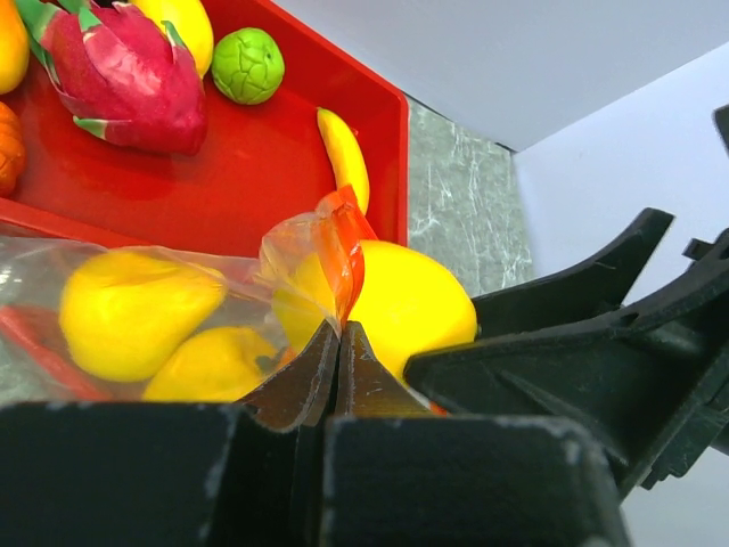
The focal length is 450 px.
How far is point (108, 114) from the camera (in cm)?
31.7
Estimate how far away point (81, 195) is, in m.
0.342
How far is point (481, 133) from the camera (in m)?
0.785
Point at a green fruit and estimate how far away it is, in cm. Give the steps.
Pixel: (248, 65)
Edge pixels: (211, 66), (284, 66)
Size in pixels = 284 - 211 = 73 px
Actual size: about 6.9 cm
Distance = focal length * actual size / size in pixels = 450 * 6.9 / 73 = 42.5 cm
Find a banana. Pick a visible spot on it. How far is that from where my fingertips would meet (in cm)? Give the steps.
Where the fingertips would meet: pixel (345, 329), depth: about 14.9 cm
Banana: pixel (343, 154), depth: about 49.9 cm
Forward = object depth - fingertip depth = 49.9 - 14.9 = 35.0 cm
Right of the fingertips: about -1.6 cm
Down from the fingertips: about -15.4 cm
Straight-line distance = sqrt(forward^2 + right^2 + down^2) = sqrt(35.0^2 + (-1.6)^2 + (-15.4)^2) = 38.3 cm
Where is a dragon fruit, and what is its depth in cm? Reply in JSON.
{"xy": [127, 68], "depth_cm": 30.7}
